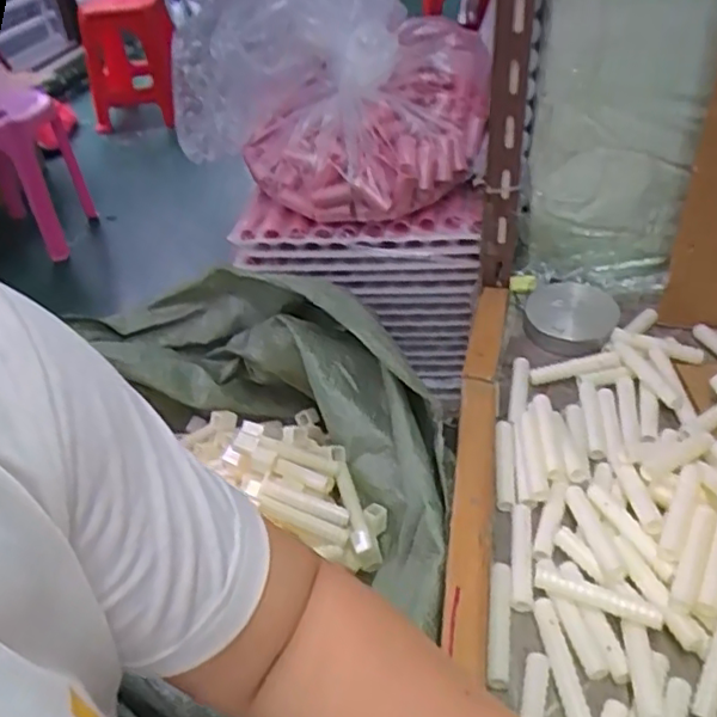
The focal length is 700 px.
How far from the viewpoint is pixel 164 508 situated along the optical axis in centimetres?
28.8

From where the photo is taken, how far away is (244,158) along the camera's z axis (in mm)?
869

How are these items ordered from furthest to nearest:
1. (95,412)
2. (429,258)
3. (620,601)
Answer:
(429,258)
(620,601)
(95,412)

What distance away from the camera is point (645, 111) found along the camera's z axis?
2.022 feet

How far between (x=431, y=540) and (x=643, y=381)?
0.243 metres

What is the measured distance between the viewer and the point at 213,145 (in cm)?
86.8

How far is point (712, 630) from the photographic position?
434mm

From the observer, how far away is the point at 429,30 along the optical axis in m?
0.849

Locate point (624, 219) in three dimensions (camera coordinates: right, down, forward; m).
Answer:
(0.272, -0.143, 0.711)

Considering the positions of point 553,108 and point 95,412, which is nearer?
point 95,412

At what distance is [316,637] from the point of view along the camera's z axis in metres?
0.341

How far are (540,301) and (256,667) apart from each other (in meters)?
0.477

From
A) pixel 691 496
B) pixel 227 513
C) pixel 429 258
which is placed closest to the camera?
pixel 227 513

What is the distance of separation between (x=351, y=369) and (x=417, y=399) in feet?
0.424

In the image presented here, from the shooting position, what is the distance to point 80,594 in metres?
0.255

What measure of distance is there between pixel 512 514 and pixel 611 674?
4.87 inches

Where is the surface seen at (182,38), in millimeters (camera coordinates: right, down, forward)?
(-231, -420, 914)

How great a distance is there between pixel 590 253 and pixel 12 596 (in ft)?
2.170

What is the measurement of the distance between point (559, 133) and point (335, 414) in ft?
1.112

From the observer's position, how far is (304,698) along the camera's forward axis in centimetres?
32.7

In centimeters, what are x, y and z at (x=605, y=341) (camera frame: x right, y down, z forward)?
(22.6, -1.6, 64.1)

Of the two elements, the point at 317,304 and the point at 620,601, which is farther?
the point at 317,304
